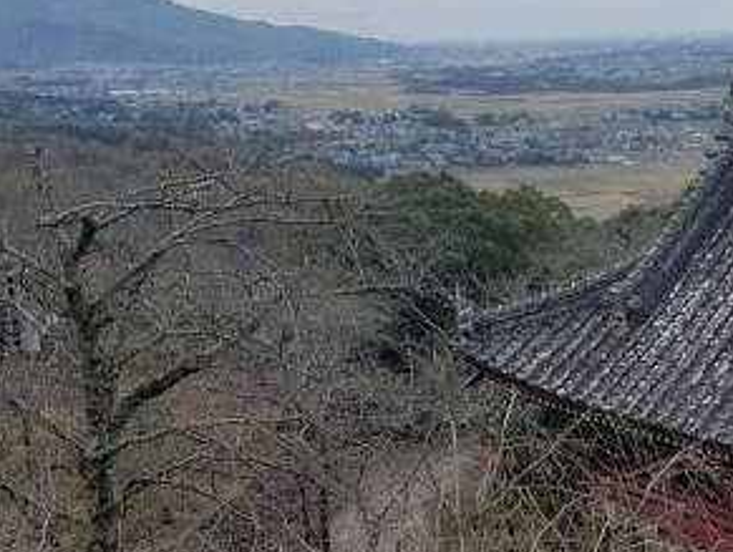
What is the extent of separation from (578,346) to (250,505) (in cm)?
583

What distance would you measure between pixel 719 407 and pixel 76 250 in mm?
8001

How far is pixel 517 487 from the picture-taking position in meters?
12.4

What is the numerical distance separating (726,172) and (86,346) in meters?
8.34

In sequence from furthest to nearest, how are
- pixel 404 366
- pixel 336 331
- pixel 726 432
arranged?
pixel 404 366 → pixel 336 331 → pixel 726 432

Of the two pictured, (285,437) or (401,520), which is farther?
(285,437)

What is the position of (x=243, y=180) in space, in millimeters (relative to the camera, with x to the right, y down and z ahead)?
(-1622, -1277, 16178)

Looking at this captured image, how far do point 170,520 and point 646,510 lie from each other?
34.7ft

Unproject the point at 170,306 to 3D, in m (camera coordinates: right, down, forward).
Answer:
(-3.80, 0.61, 23.78)

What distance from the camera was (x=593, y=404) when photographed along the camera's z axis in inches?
483

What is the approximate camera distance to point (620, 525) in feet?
33.2

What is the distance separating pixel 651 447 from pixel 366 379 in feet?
40.9

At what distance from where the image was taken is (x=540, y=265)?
38.3 m

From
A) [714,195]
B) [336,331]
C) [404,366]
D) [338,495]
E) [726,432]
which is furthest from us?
[404,366]

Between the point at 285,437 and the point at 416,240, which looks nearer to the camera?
the point at 285,437

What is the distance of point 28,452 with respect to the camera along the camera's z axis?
1819 centimetres

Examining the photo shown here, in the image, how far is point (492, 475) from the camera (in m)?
11.1

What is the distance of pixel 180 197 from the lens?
53.3 feet

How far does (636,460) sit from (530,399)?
1.42 m

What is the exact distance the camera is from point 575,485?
1399 centimetres

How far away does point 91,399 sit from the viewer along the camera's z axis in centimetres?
1534

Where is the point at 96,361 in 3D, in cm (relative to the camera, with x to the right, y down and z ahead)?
(-338, 110, 1547)

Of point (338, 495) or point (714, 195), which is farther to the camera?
point (338, 495)
